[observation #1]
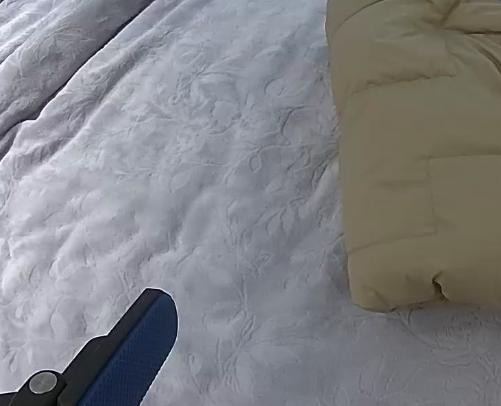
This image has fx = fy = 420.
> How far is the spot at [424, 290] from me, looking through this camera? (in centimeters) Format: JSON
{"value_cm": 27.3}
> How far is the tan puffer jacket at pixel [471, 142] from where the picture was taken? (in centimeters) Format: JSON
{"value_cm": 27.4}
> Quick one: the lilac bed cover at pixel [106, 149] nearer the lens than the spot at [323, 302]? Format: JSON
{"value": false}
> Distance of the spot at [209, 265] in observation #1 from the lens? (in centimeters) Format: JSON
{"value_cm": 40.4}
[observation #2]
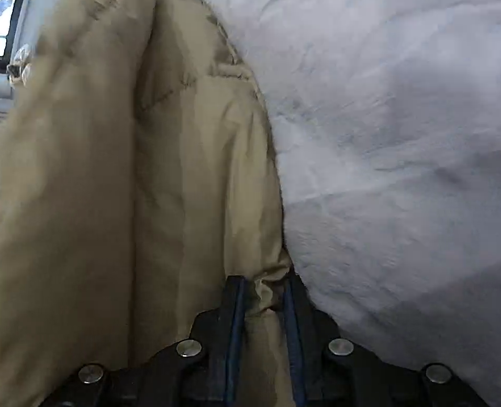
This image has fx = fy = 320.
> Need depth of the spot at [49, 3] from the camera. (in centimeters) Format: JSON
{"value_cm": 121.4}
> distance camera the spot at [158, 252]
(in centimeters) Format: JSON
{"value_cm": 11.4}
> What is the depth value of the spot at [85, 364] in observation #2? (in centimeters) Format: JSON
{"value_cm": 7.4}
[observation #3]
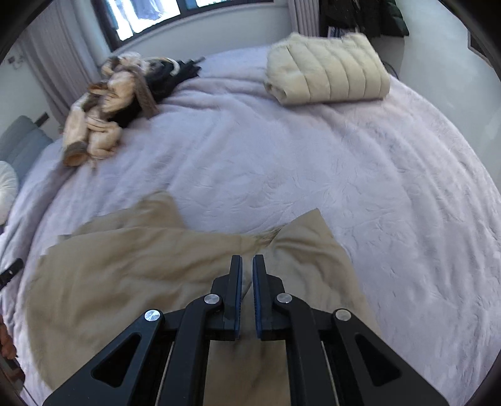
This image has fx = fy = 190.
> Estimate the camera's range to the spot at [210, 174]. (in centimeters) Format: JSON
{"value_cm": 26.8}
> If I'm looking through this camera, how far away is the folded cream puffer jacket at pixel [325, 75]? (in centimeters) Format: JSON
{"value_cm": 26.2}
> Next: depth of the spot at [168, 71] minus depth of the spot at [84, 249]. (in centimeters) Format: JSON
{"value_cm": 32.7}
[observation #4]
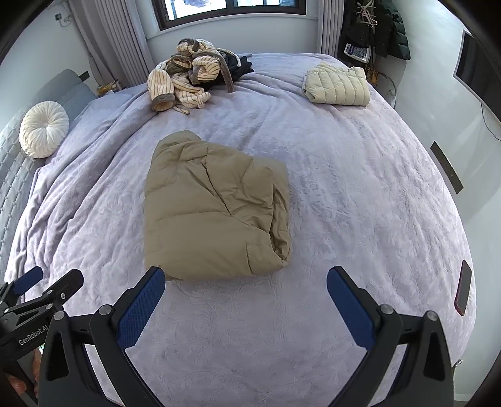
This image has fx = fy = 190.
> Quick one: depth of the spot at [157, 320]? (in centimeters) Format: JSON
{"value_cm": 33.3}
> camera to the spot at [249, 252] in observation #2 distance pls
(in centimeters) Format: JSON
{"value_cm": 10.9}
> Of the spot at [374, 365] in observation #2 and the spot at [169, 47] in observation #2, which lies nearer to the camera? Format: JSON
{"value": "spot at [374, 365] in observation #2"}
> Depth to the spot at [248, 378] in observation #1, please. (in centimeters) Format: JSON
{"value_cm": 35.0}
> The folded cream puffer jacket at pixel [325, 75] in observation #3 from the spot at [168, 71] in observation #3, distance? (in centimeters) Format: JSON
{"value_cm": 51.0}
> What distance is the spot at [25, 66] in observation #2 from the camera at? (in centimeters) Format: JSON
{"value_cm": 71.3}
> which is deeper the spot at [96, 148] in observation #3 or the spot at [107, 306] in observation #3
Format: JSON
{"value": "spot at [96, 148] in observation #3"}
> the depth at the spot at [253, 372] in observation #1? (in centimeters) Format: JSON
{"value_cm": 35.1}
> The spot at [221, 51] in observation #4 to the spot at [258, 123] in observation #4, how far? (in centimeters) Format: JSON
{"value_cm": 66.1}
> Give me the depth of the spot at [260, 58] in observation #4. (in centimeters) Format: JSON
{"value_cm": 91.7}
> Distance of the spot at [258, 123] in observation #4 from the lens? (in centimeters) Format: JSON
{"value_cm": 59.0}
